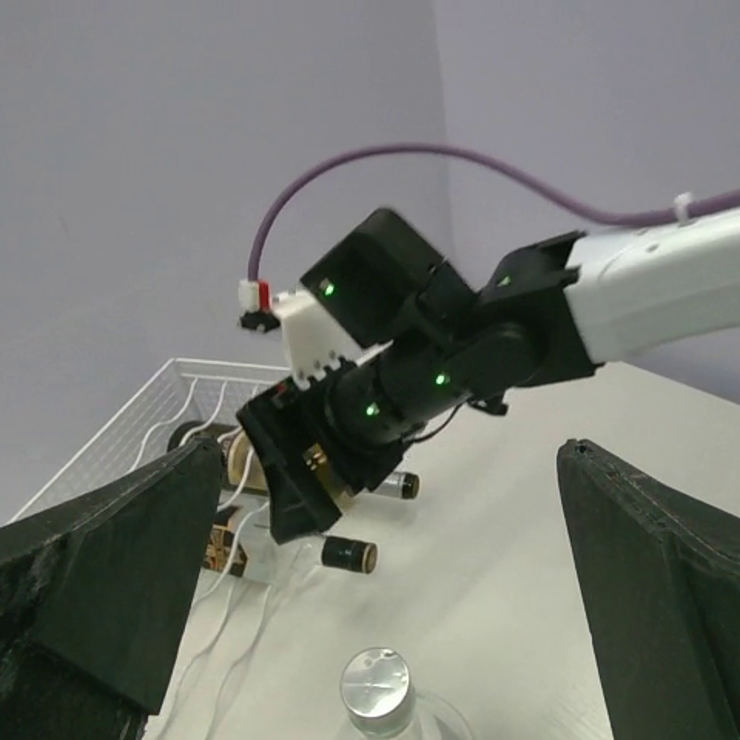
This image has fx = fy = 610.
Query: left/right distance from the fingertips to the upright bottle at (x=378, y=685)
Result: Left by 1.1 cm.
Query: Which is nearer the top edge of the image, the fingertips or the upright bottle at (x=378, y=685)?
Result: The fingertips.
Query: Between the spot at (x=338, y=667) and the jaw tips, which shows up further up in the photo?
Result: The jaw tips.
